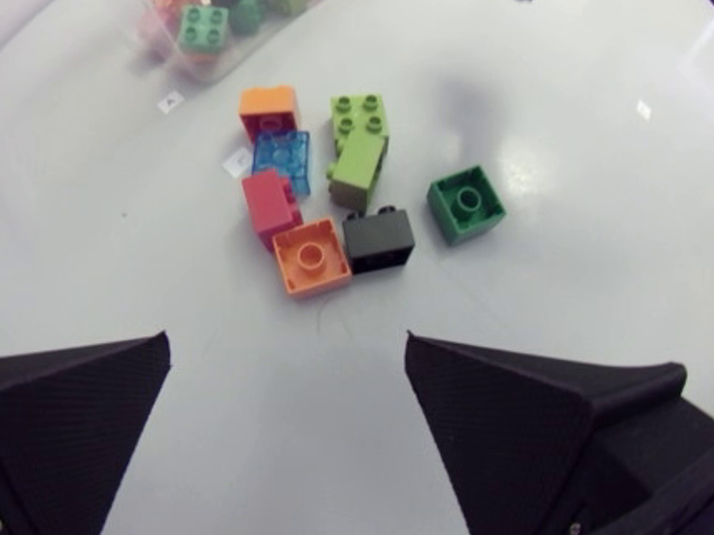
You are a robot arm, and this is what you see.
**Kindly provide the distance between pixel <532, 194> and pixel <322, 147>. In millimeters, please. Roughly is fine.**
About 135 mm apart.

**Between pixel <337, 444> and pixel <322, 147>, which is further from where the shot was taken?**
Probably pixel <322, 147>.

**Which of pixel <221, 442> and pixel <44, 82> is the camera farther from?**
Pixel <44, 82> is more distant.

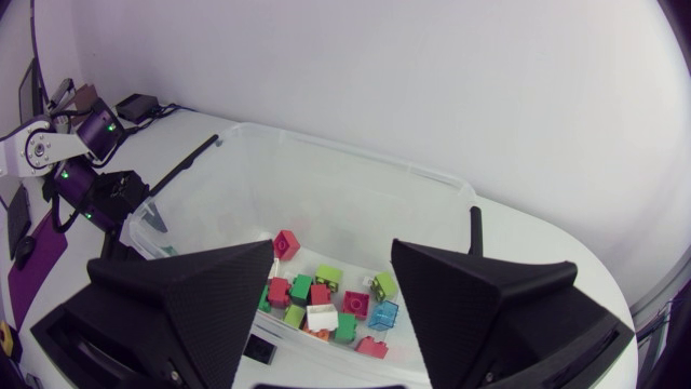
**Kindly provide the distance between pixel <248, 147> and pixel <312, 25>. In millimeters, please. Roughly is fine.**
About 288 mm apart.

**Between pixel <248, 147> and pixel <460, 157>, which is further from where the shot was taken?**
Probably pixel <460, 157>.

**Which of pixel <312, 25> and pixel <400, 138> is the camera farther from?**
Pixel <400, 138> is more distant.

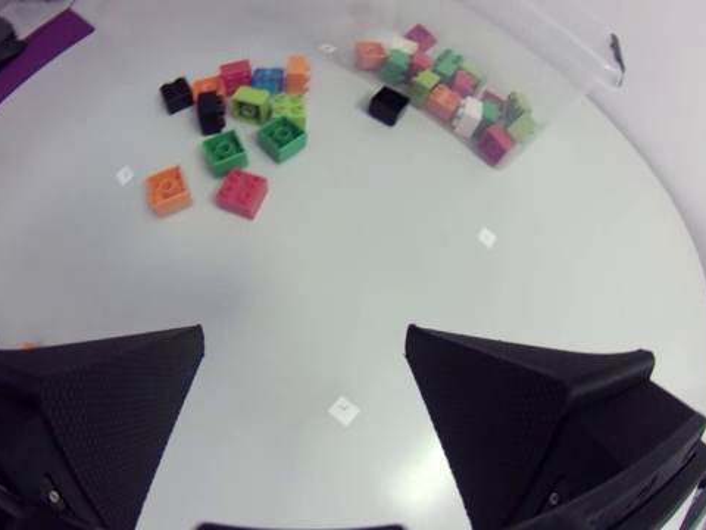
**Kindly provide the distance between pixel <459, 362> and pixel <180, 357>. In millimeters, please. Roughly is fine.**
About 75 mm apart.

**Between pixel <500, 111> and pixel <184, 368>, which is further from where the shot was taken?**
Probably pixel <500, 111>.

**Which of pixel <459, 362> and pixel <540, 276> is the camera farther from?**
Pixel <540, 276> is more distant.

